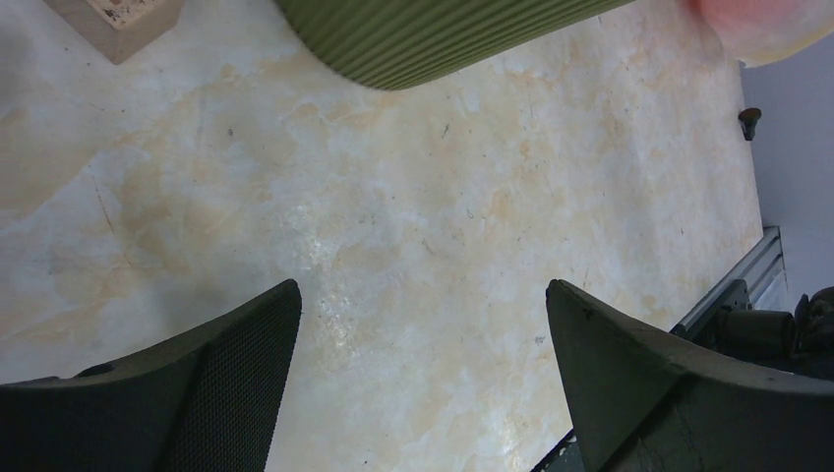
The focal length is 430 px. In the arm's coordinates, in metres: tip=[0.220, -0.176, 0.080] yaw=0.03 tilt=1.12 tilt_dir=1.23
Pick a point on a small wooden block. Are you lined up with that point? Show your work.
Small wooden block: pixel (120, 25)
Spot straight below the gripper: (336, 290)
Error right in the image: about -0.094 m
Error up in the image: about 0.082 m
Image right, in the arm's axes = (cos(yaw), sin(yaw)) = (cos(0.03), sin(0.03)) = (1.000, 0.030)
Image up, in the arm's axes = (-sin(yaw), cos(yaw)) = (-0.030, 1.000)
Move = error right * image right + error up * image up = -0.094 * (1.000, 0.030) + 0.082 * (-0.030, 1.000) = (-0.096, 0.079) m
New position = tip + move = (0.220, -0.176) + (-0.096, 0.079) = (0.124, -0.097) m
Length of the move = sqrt((-0.096)^2 + 0.079^2) = 0.124 m
Lined up (within 0.02 m)? 0.124 >= 0.02, so no
